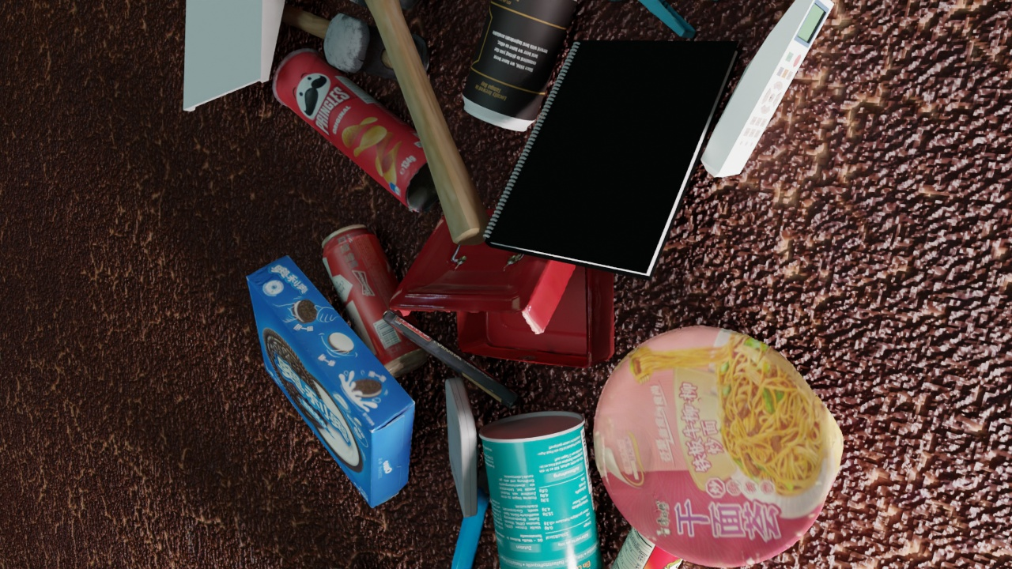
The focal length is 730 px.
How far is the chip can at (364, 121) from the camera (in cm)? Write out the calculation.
Opposite edges: (279, 65), (436, 196)
Actual span parallel to the image plane ~ 22.0 cm
Span in pixels = sqrt((436 - 279)**2 + (196 - 65)**2) = 204 px
Depth = focal length * actual span / span in pixels = 730 * 22.0 / 204 = 78.7 cm
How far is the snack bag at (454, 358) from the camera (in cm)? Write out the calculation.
Opposite edges: (383, 315), (516, 404)
Actual span parallel to the image plane ~ 15.8 cm
Span in pixels = sqrt((516 - 383)**2 + (404 - 315)**2) = 160 px
Depth = focal length * actual span / span in pixels = 730 * 15.8 / 160 = 72.1 cm
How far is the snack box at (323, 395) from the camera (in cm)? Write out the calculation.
Opposite edges: (246, 276), (407, 483)
Actual span parallel to the image plane ~ 29.4 cm
Span in pixels = sqrt((407 - 246)**2 + (483 - 276)**2) = 262 px
Depth = focal length * actual span / span in pixels = 730 * 29.4 / 262 = 81.9 cm
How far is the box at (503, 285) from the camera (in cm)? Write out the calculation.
Opposite edges: (397, 287), (613, 353)
Actual span parallel to the image plane ~ 20.9 cm
Span in pixels = sqrt((613 - 397)**2 + (353 - 287)**2) = 226 px
Depth = focal length * actual span / span in pixels = 730 * 20.9 / 226 = 67.5 cm
